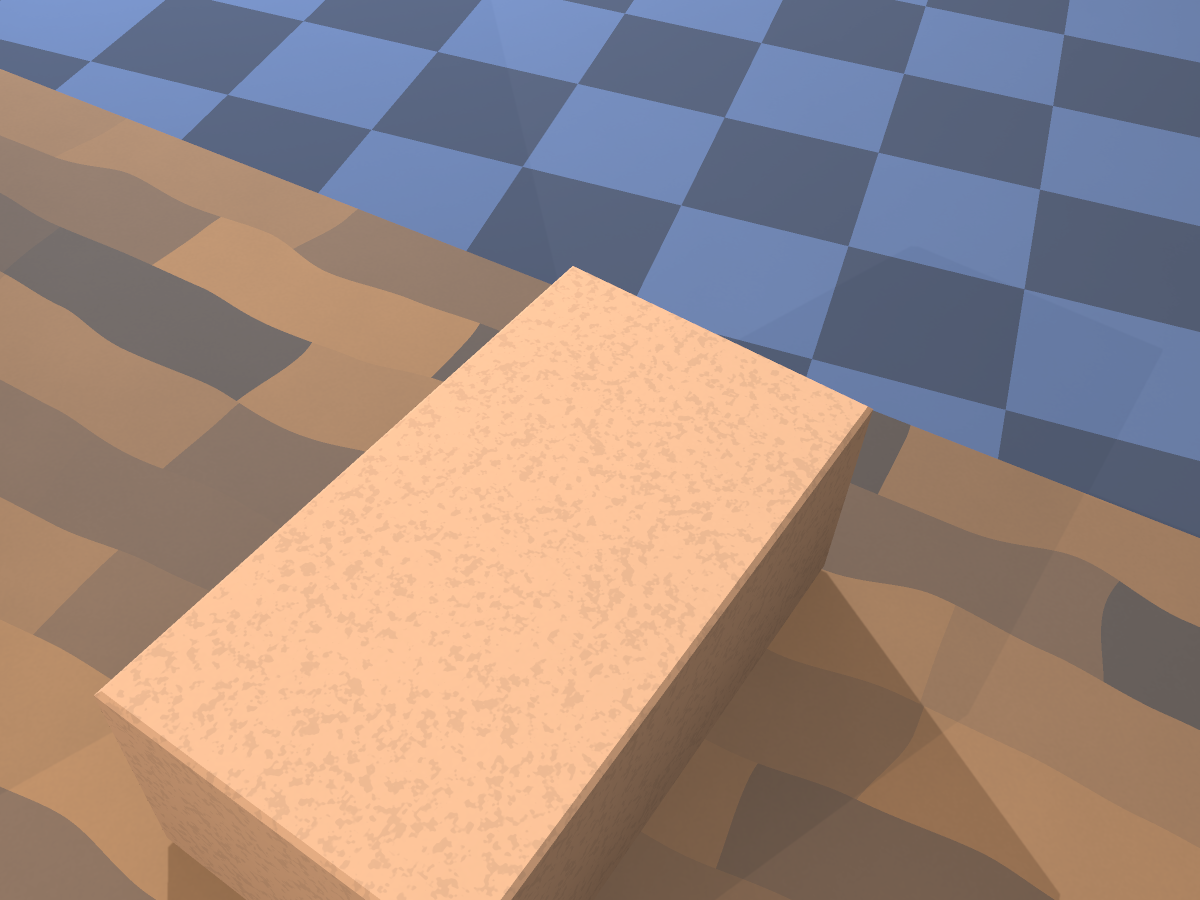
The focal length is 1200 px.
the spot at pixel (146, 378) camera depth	0.25 metres
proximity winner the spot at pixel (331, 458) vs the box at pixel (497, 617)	The box at pixel (497, 617)
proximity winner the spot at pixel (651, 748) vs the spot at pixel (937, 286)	The spot at pixel (651, 748)
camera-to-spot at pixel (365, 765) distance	0.15 metres
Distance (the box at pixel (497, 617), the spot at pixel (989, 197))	0.20 metres
